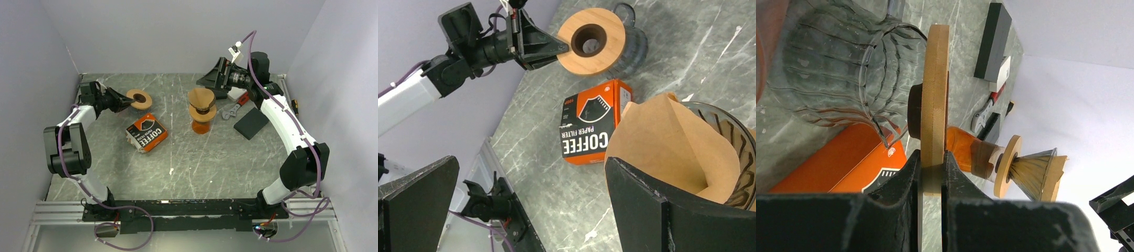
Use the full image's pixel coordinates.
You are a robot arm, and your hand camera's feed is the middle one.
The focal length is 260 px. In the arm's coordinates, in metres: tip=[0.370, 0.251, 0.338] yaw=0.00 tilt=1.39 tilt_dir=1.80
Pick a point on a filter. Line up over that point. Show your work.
Filter: pixel (671, 148)
Spot straight below the gripper: (726, 206)
Gap right in the picture ~ 0.018 m (measured parallel to the ground, though from here the point appears left of the landing spot)
Gap up in the picture ~ 0.036 m
Picture right, in the arm's axes = (cos(yaw), sin(yaw)) = (cos(0.00), sin(0.00)) = (1.000, 0.000)
Picture up, in the arm's axes = (-sin(yaw), cos(yaw)) = (0.000, 1.000)
Move = gap right * picture right + gap up * picture up = 0.018 * (1.000, 0.000) + 0.036 * (0.000, 1.000) = (0.018, 0.036) m
Goal = tip + move = (0.370, 0.251) + (0.018, 0.036) = (0.388, 0.287) m
Distance to move = sqrt(0.018**2 + 0.036**2) = 0.040 m
Lined up before moving (within 0.02 m)? 0.040 >= 0.02, so no
